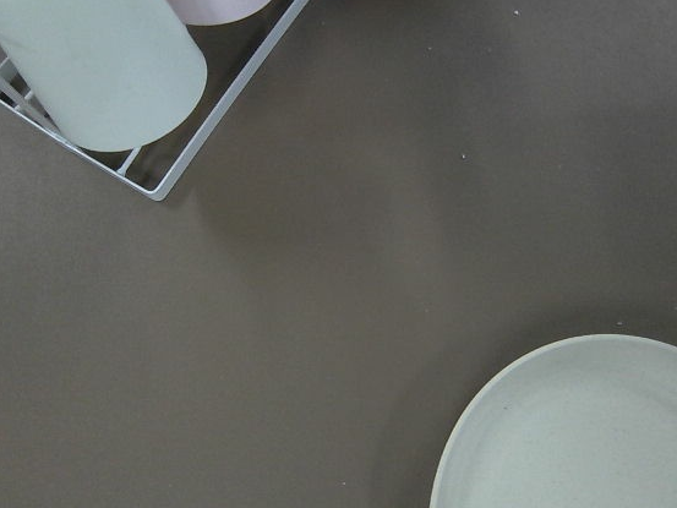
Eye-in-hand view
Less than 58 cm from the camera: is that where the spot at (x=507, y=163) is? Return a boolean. True
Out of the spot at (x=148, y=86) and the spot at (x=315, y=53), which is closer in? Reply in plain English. When the spot at (x=148, y=86) and the spot at (x=315, y=53) are compared by distance to the camera, the closer is the spot at (x=148, y=86).
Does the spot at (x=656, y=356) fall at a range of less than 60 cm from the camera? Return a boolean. True
